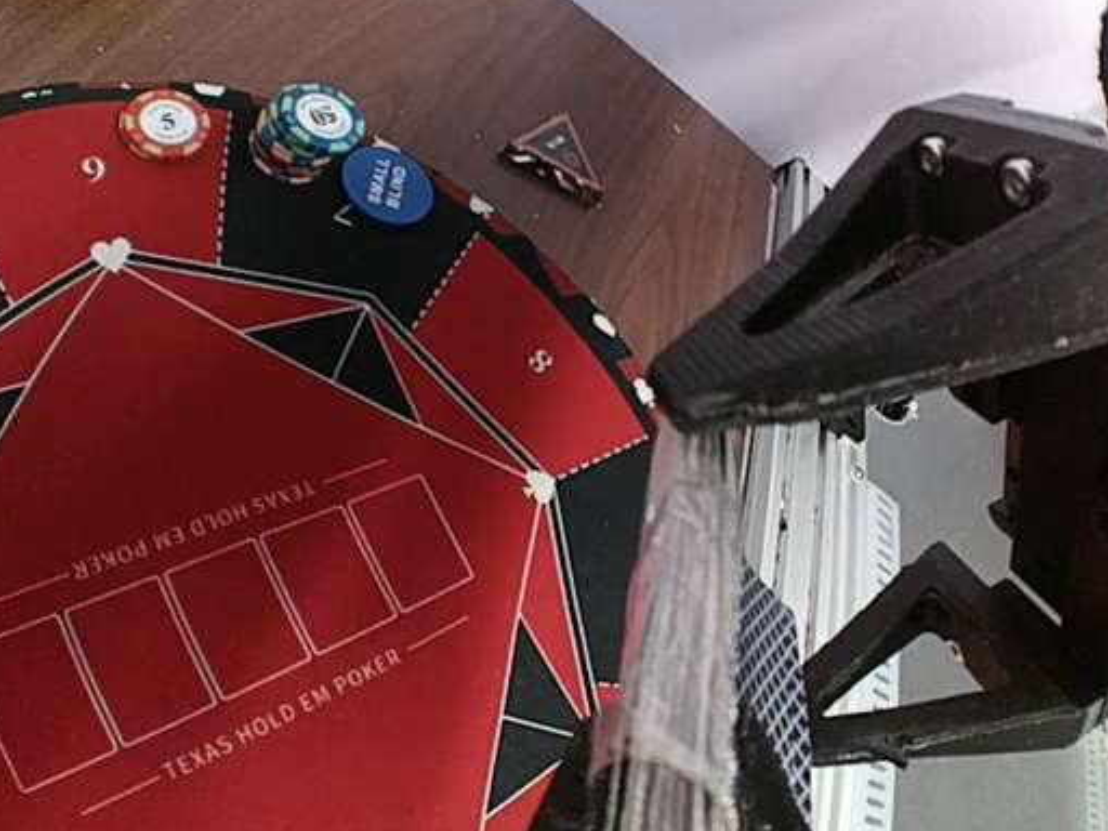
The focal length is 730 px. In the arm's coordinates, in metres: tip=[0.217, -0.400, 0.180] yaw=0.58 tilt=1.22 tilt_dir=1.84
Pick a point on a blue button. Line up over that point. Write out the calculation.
Blue button: at (390, 189)
Spot straight below the gripper: (350, 786)
Offset right in the image ≈ -0.048 m (as if seen from straight overhead; perspective puts the point's pixel right of the landing spot)
Offset up in the image ≈ 0.254 m
Image right, in the arm's axes = (cos(yaw), sin(yaw)) = (cos(0.58), sin(0.58)) = (0.836, 0.548)
Image up, in the arm's axes = (-sin(yaw), cos(yaw)) = (-0.548, 0.836)
Move = offset right × image right + offset up × image up = -0.048 × (0.836, 0.548) + 0.254 × (-0.548, 0.836) = (-0.179, 0.186) m
Goal = tip + move = (0.217, -0.400) + (-0.179, 0.186) = (0.038, -0.214) m
Distance to move = √((-0.179)² + 0.186²) = 0.258 m
Lined up to begin with (within 0.02 m)? 0.258 ≥ 0.02, so no
